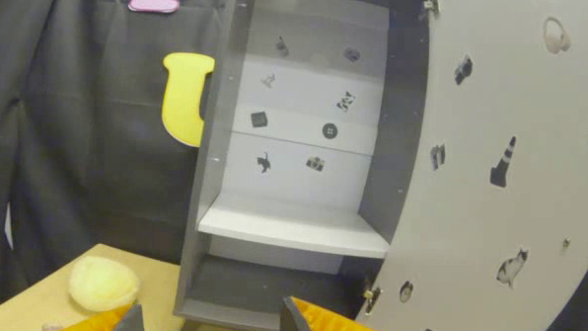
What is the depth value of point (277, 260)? Approximately 81.9 centimetres.
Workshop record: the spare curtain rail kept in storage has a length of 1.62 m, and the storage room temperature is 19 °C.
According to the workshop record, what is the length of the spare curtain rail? 1.62 m
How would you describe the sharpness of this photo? The image is somewhat soft and lacks fine detail.
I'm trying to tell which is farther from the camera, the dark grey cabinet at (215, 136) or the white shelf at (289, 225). The white shelf is the more distant one.
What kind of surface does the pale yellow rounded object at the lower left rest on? A light wood-coloured surface
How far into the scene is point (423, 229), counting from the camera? The camera is 46.1 centimetres from point (423, 229).
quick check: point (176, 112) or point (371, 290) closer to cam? Should be point (371, 290).
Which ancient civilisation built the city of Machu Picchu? The Inca civilisation
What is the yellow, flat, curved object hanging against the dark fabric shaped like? The letter J
